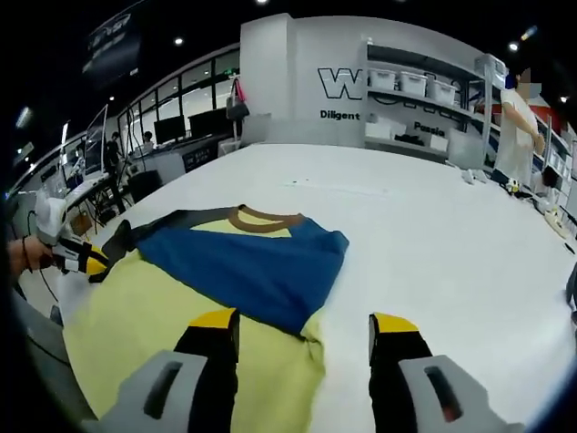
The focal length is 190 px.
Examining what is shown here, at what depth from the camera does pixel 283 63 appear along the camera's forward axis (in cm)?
187.9

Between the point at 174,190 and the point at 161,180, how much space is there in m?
1.99

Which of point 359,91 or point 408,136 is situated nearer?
point 408,136

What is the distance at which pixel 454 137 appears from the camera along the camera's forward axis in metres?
1.40

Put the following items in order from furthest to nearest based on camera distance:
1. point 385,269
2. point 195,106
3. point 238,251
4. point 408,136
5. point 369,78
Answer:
point 195,106
point 408,136
point 369,78
point 238,251
point 385,269

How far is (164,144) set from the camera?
2.24 metres

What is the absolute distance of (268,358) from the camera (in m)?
0.13

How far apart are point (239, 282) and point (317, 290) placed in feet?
0.29

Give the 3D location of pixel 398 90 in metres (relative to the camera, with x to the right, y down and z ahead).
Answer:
(1.131, -1.370, 1.474)

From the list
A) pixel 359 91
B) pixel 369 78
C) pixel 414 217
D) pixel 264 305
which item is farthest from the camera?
pixel 359 91

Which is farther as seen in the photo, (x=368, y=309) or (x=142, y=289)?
(x=142, y=289)

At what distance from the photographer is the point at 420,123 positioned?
1891 mm

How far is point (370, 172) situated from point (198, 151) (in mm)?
2058

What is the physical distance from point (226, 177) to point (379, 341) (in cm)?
58.8

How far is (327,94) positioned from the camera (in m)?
2.16

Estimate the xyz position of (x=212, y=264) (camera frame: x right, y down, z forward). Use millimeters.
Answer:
(-102, 63, 236)

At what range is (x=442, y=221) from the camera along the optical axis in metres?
0.30

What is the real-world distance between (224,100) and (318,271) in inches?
150.01

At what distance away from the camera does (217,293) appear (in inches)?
7.72

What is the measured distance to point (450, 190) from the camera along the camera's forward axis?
446 millimetres

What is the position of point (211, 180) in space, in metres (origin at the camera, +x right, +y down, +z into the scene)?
(-0.241, -0.112, 0.560)

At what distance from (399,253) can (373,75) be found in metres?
2.08
